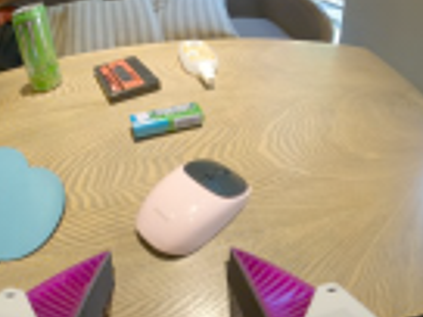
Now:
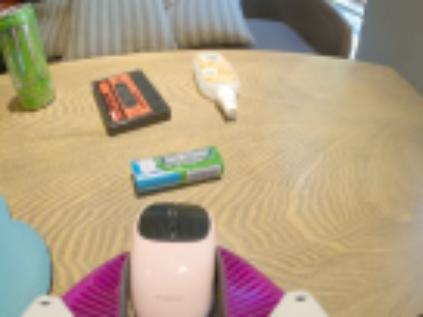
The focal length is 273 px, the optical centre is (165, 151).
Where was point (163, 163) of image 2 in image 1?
[154, 113]
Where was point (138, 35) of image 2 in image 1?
[130, 35]
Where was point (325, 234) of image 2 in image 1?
[292, 163]
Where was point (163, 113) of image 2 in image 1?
[154, 84]
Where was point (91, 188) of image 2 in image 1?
[97, 139]
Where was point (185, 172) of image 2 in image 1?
[172, 119]
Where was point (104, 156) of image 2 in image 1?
[106, 118]
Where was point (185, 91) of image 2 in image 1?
[172, 70]
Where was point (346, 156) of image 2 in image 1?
[311, 110]
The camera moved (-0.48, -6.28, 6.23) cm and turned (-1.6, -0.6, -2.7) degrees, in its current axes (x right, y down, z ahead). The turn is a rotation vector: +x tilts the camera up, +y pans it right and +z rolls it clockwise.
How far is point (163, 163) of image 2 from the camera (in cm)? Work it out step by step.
Match in image 1: (154, 113)
Lens distortion: small
With the camera's turn undone = (154, 113) rotated by (1.6, 0.6, 2.7) degrees = (159, 105)
Disparity in y = 105 - 163 = -58 px
Pixels from centre = 105 - 151 = -46 px
Depth = (focal length × move down - pixels from centre × move ahead) / disparity = (273 × (-6.28) - (-46) × 6.23) / (-58) = (-1714.44 - (-286.58)) / (-58) = -1427.86 / (-58) = 24.6 cm
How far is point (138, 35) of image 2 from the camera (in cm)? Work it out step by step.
Match in image 1: (130, 35)
Lens distortion: too large to triangulate
Estimated depth ≈ 98.9 cm
